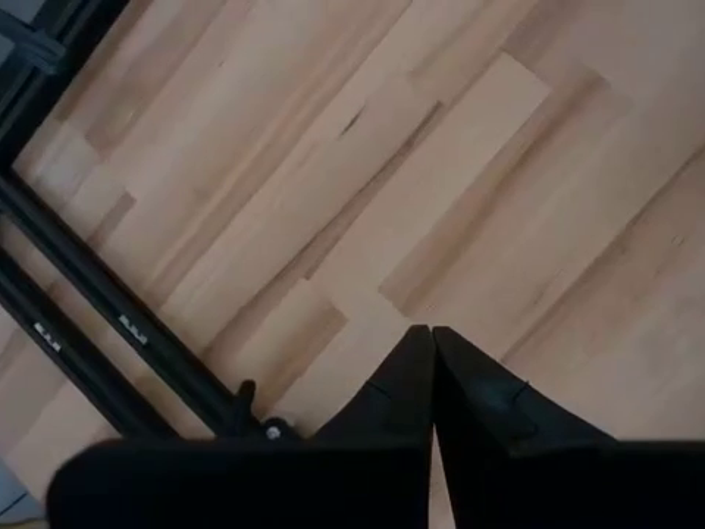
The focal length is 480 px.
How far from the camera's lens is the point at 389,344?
1.091 feet

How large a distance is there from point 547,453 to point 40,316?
0.432 meters

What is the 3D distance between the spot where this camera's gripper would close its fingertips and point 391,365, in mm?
29

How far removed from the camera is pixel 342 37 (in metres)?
0.340

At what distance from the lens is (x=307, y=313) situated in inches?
13.71

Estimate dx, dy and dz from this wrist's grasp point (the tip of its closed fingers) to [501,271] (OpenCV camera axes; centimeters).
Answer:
(8.1, -1.6, 20.4)

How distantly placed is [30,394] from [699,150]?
0.527m

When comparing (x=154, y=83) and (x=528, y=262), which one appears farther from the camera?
(x=154, y=83)

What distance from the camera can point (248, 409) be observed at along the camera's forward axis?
352 millimetres

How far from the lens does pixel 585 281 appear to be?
0.976ft

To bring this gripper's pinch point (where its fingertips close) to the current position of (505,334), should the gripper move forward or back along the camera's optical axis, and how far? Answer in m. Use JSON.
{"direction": "forward", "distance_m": 0.203}

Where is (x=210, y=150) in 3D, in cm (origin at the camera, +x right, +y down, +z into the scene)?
(-10.5, -8.5, 36.7)

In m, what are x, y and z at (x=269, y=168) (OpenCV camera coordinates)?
(-0.060, -0.070, 0.355)

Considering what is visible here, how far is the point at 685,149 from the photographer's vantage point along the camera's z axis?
28.1 centimetres

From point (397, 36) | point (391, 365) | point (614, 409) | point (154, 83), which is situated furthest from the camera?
point (154, 83)

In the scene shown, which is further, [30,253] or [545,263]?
[30,253]

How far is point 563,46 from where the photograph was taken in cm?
30.1

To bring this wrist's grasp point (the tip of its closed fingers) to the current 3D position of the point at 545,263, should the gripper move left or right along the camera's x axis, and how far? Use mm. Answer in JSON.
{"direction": "right", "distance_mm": 108}

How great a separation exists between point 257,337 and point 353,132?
164 millimetres

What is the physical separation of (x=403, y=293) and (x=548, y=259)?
0.100 m

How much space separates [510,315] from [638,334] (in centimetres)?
8.1

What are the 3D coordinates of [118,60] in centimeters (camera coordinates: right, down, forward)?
(-18.2, -15.9, 38.7)

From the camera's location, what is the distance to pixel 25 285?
0.398m

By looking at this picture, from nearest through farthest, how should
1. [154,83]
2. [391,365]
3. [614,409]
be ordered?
[391,365] < [614,409] < [154,83]

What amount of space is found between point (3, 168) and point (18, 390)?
181mm

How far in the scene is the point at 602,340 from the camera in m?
0.295

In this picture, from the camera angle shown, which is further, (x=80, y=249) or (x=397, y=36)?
(x=80, y=249)
